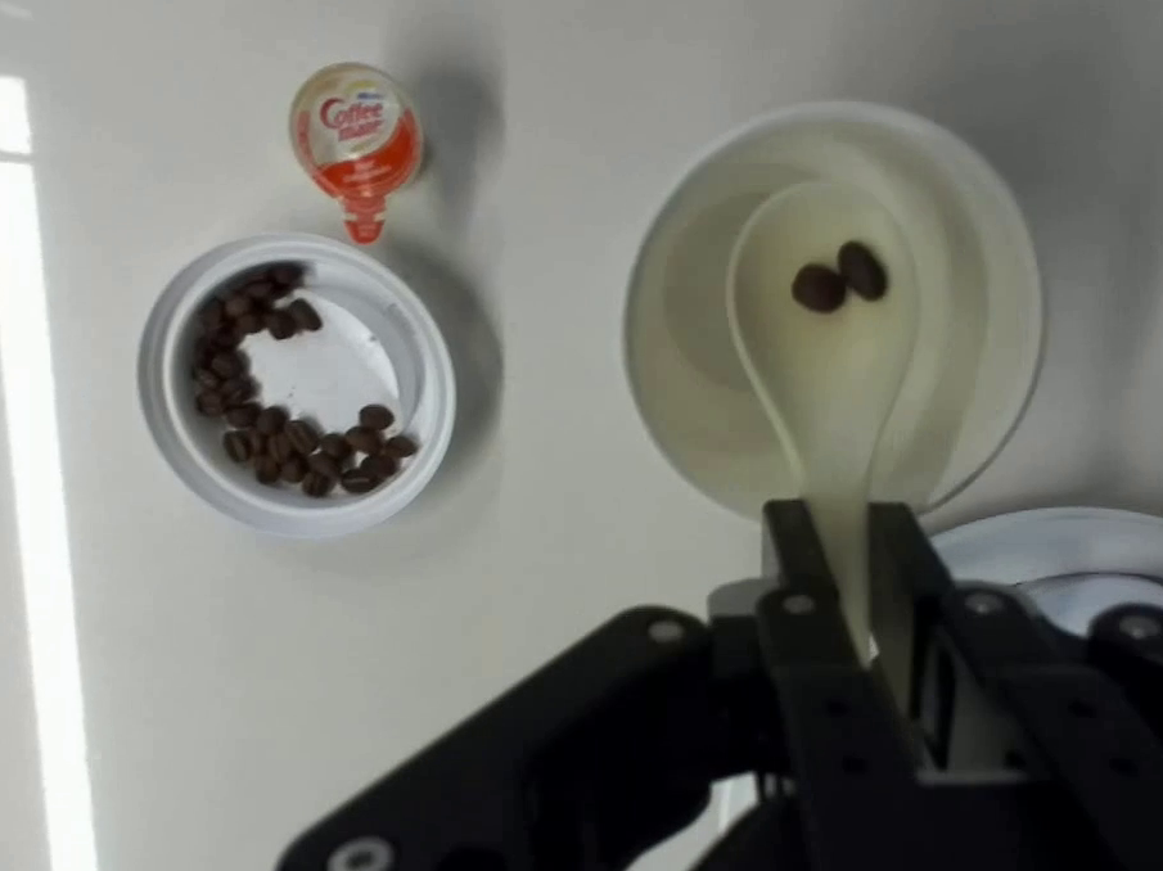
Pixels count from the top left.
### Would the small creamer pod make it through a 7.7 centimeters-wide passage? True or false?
True.

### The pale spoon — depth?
Approximately 18.3 centimeters.

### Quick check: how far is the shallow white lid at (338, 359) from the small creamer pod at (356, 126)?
Approximately 7.5 centimeters.

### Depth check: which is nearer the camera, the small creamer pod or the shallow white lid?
The small creamer pod.

